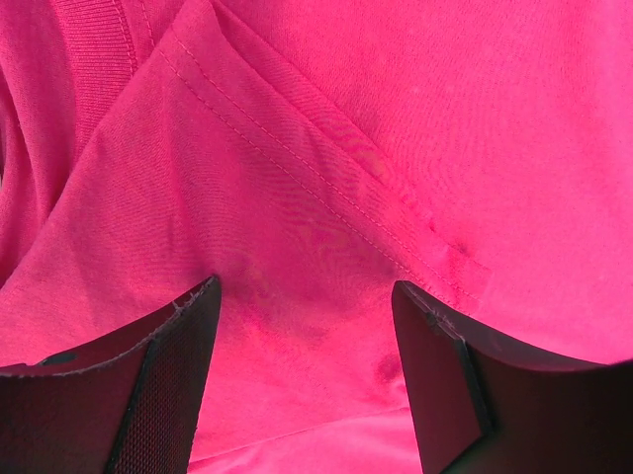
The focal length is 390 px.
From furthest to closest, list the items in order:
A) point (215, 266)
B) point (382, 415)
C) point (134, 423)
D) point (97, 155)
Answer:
point (382, 415), point (215, 266), point (97, 155), point (134, 423)

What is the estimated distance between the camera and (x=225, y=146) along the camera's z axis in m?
0.134

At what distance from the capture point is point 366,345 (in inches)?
6.52

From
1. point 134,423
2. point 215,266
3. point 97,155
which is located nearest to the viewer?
point 134,423

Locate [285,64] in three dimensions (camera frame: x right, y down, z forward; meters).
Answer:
(-0.011, -0.059, 0.131)

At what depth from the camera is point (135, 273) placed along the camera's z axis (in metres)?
0.137

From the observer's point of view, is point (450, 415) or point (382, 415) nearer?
point (450, 415)

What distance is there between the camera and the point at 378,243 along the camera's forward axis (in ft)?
0.513

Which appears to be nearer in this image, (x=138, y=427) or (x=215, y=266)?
(x=138, y=427)

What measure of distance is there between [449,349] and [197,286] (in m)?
0.084

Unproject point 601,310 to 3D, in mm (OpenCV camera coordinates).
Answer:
(153, 38, 206)

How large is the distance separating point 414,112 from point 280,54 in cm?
5.4

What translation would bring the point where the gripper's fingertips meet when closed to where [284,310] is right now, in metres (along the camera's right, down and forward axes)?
(-0.010, 0.010, 0.006)

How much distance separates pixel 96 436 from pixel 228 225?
0.289ft

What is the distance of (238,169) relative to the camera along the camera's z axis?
0.138 m

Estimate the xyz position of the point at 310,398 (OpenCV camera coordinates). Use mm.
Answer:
(-3, 70, 169)

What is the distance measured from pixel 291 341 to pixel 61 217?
94mm

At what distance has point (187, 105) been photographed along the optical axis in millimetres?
128

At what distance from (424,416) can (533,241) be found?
0.112 meters

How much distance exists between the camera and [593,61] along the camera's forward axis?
0.157 meters

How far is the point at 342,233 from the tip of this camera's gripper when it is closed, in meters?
0.024

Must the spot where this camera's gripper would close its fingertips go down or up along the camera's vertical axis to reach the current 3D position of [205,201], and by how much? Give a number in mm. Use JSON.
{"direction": "up", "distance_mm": 31}

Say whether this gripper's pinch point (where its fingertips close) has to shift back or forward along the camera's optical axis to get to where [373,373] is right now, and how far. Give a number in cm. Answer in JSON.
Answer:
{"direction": "forward", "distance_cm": 2.0}

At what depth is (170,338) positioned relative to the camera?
94 millimetres

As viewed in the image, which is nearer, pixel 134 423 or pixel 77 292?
pixel 134 423

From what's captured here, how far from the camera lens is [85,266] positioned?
13.2 centimetres

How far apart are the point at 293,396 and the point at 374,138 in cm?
11.3
